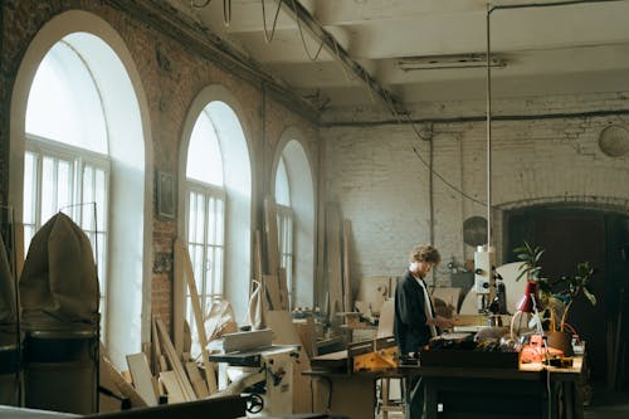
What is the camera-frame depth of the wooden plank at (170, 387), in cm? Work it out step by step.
Edges: (164, 371), (177, 403)
Actual size across the line of sight ≈ 28.4 cm
Size in pixels = √((177 − 164)² + (403 − 371)²) = 35 px
Focal length ≈ 850 px
Distance from the camera = focal length × actual size ÷ size in pixels = 850 × 28.4 ÷ 35 = 689.7 cm
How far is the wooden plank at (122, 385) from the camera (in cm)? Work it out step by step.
Edges: (100, 356), (145, 406)
Actual size across the line of sight ≈ 43.4 cm
Size in pixels = √((145 − 100)² + (406 − 356)²) = 67 px
Distance from the camera = focal length × actual size ÷ size in pixels = 850 × 43.4 ÷ 67 = 550.6 cm
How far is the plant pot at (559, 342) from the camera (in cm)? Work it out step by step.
Edges: (546, 343), (571, 343)
Actual size across the line of sight ≈ 17.3 cm
Size in pixels = 571 − 546 = 25 px
Distance from the camera = focal length × actual size ÷ size in pixels = 850 × 17.3 ÷ 25 = 588.2 cm
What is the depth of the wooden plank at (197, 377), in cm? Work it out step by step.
Edges: (188, 361), (205, 397)
Actual size across the line of sight ≈ 35.5 cm
Size in pixels = √((205 − 188)² + (397 − 361)²) = 40 px
Distance from the camera = focal length × actual size ÷ size in pixels = 850 × 35.5 ÷ 40 = 754.4 cm
